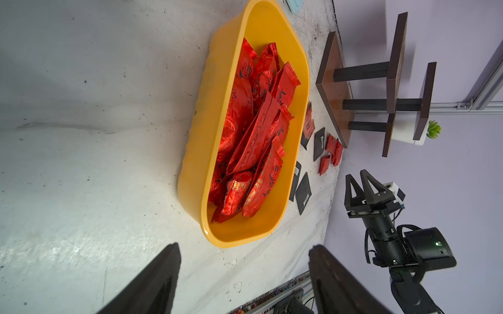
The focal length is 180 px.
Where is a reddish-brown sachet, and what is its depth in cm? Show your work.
Location: (249, 55)
Edge pixels: (243, 78), (250, 46)
Span in the image = √((250 − 243)² + (78 − 46)²) = 33 px
Physical span ≈ 4.0 cm
Distance = focal length × physical span ÷ span in the image = 180 × 4.0 ÷ 33 = 21.8 cm
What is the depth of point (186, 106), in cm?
19.4
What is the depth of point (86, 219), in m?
0.141
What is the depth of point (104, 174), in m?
0.146
